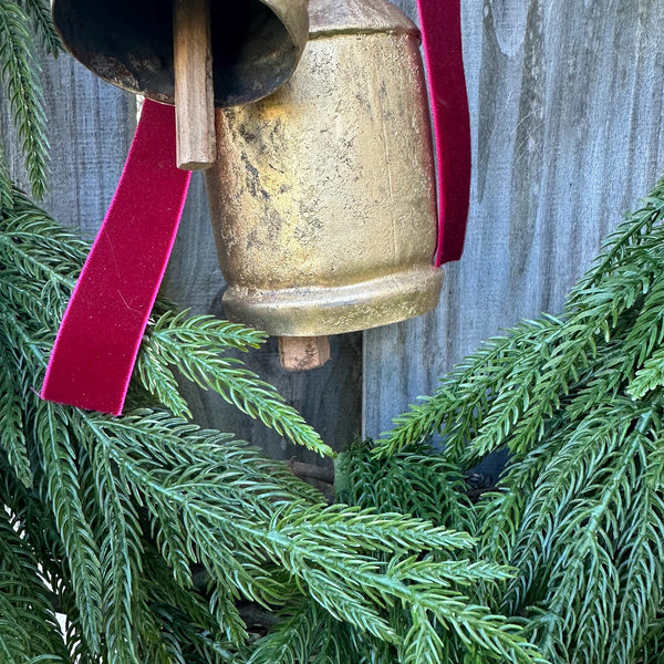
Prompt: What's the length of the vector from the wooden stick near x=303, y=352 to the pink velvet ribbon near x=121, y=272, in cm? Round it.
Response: 7 cm

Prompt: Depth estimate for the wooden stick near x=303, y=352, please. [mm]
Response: 450 mm

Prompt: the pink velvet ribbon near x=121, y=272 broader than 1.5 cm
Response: Yes

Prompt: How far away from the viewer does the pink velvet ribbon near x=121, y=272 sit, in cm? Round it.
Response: 42 cm

